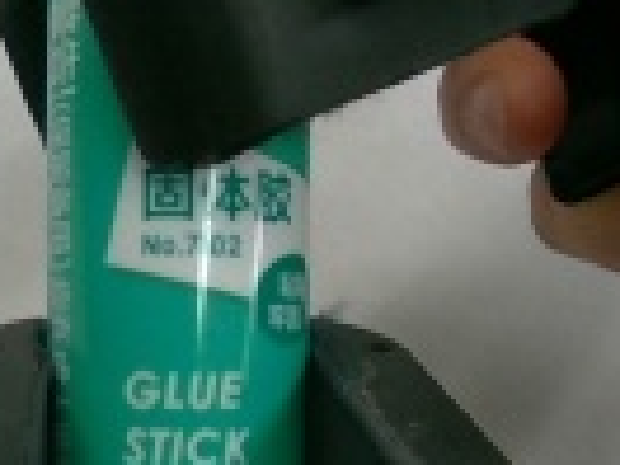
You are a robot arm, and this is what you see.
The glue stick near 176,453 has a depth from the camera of 7.9 centimeters.
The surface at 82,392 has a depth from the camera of 8.1 centimeters.
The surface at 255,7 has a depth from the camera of 7.6 centimeters.
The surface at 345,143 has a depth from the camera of 27.3 centimeters.
